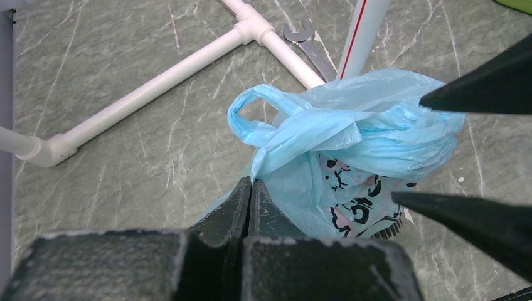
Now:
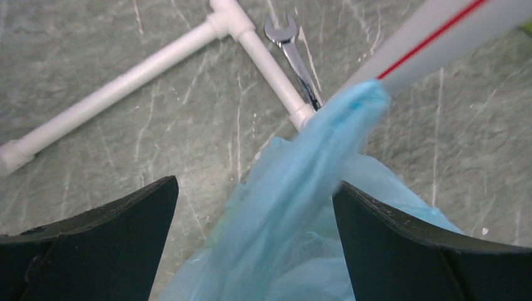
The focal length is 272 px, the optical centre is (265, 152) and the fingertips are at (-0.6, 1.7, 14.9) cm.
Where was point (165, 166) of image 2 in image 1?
[195, 153]
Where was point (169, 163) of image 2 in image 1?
[199, 151]
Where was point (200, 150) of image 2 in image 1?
[229, 136]
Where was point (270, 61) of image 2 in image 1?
[291, 55]
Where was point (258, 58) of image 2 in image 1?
[280, 53]
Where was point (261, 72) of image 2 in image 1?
[284, 64]
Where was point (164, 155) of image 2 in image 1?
[194, 144]
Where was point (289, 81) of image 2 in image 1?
[310, 68]
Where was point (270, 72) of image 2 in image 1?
[292, 63]
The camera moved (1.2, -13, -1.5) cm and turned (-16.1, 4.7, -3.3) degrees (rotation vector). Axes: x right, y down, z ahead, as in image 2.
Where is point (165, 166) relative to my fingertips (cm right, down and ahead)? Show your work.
Same point in image 1: (195, 153)
Lens distortion: small
Without the rotation = (195, 153) rotated by (16.1, -4.7, 3.3) degrees = (169, 68)
Shift in y = 68 - 166 = -98 px
Pixels from centre = 68 - 152 = -84 px
Depth = (focal length · move down - pixels from centre · move ahead) / shift = (272 · (-13) - (-84) · (-1.5)) / (-98) = (-3536 - 126) / (-98) = -3662 / (-98) = 37.4 cm
Right of the camera = (x - centre x) · depth / focal length = (165 - 265) · 37.4 / 272 = -13.8 cm
Down from the camera = (y - centre y) · depth / focal length = (166 - 152) · 37.4 / 272 = 1.9 cm
Offset = (right, down, depth) - fingertips = (-13.8, 1.9, 37.4) - (-0.6, 1.7, 14.9) = (-13.2, 0.2, 22.5) cm
Would closing now pinch that exact spot? no
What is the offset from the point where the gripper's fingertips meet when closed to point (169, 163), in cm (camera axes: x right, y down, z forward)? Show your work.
Same point in image 1: (199, 151)
Lens distortion: small
Without the rotation = (199, 151) rotated by (16.1, -4.7, 3.3) degrees = (174, 67)
Shift in y = 67 - 163 = -96 px
Pixels from centre = 67 - 152 = -85 px
Depth = (focal length · move down - pixels from centre · move ahead) / shift = (272 · (-13) - (-85) · (-1.5)) / (-96) = (-3536 - 127.5) / (-96) = -3663.5 / (-96) = 38.2 cm
Right of the camera ≈ -13.6 cm
Down from the camera ≈ 1.7 cm
Offset = (right, down, depth) - fingertips = (-13.6, 1.7, 38.2) - (-0.6, 1.7, 14.9) = (-13.0, 0.0, 23.3) cm
Would closing now pinch that exact spot? no
